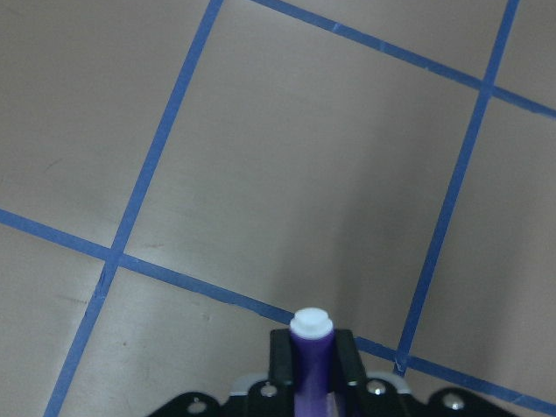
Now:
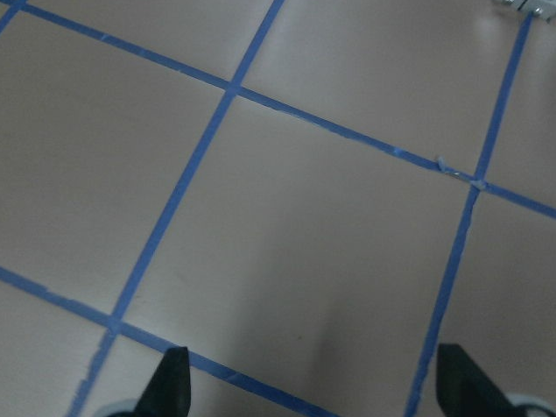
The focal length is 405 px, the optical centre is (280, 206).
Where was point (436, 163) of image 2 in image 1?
out of view
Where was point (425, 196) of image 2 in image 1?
out of view
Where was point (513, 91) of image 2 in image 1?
out of view
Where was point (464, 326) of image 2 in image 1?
out of view
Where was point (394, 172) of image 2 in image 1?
out of view
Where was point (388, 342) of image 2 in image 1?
out of view
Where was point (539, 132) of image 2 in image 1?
out of view
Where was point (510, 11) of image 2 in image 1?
out of view
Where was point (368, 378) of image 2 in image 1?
out of view
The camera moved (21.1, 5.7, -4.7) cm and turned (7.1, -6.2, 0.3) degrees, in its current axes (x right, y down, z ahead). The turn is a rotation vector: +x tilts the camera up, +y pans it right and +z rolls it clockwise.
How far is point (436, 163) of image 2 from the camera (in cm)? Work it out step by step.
Same point in image 1: out of view, so can't triangulate
Depth by eye ~ 36.9 cm
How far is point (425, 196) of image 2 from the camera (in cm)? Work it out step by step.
Same point in image 1: out of view, so can't triangulate
Depth by eye ~ 36.2 cm
